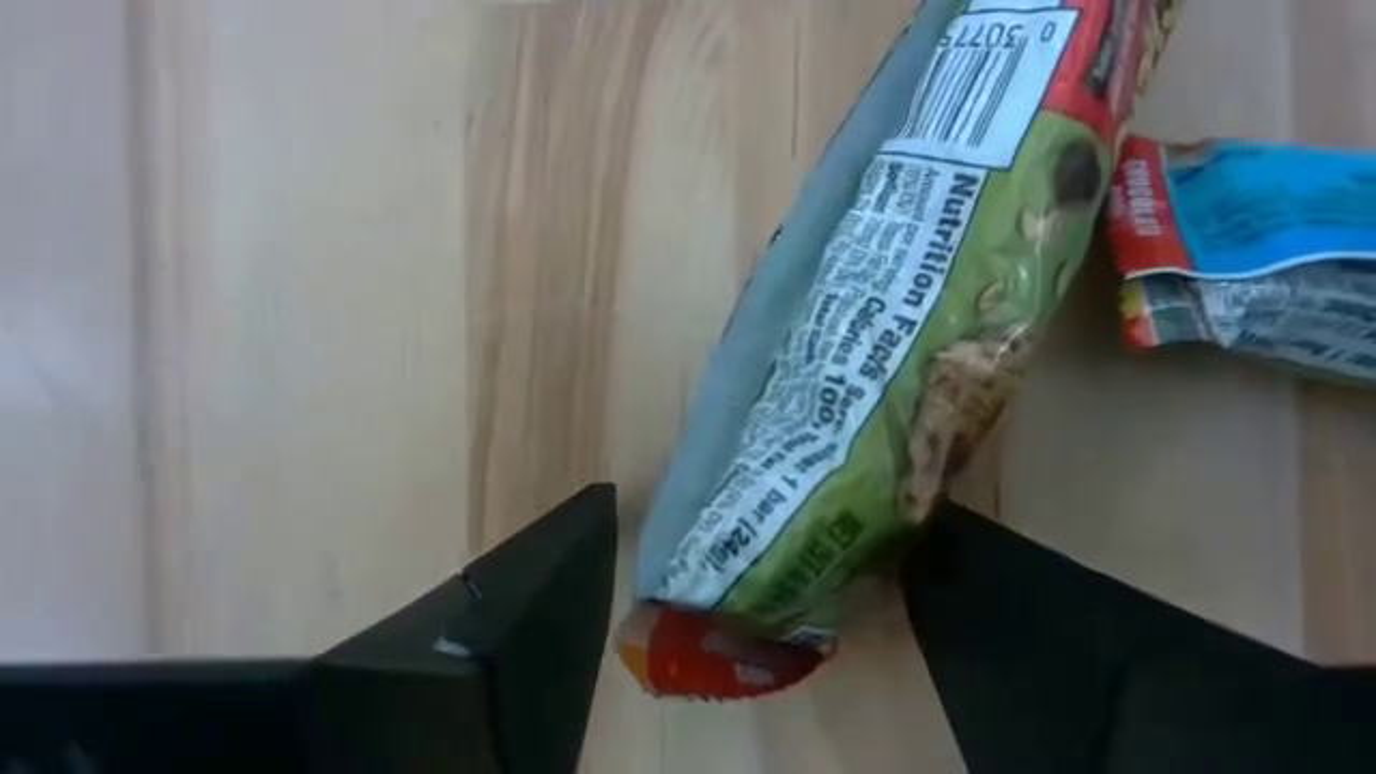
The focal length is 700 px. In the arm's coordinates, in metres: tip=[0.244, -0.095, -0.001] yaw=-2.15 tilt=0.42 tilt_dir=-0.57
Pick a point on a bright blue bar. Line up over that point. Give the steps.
Bright blue bar: pixel (1258, 269)
Where the gripper would land: (758, 513)
Offset right in the image ~ 0.059 m
Offset up in the image ~ 0.032 m
Image right, in the arm's axes = (cos(yaw), sin(yaw)) = (cos(-2.15), sin(-2.15)) = (-0.547, -0.837)
Image up, in the arm's axes = (-sin(yaw), cos(yaw)) = (0.837, -0.547)
Move = offset right * image right + offset up * image up = 0.059 * (-0.547, -0.837) + 0.032 * (0.837, -0.547) = (-0.005, -0.067) m
Goal = tip + move = (0.244, -0.095) + (-0.005, -0.067) = (0.239, -0.162) m
Distance to move = sqrt((-0.005)**2 + (-0.067)**2) = 0.067 m
Lined up before the move (within 0.02 m)? 0.067 >= 0.02, so no
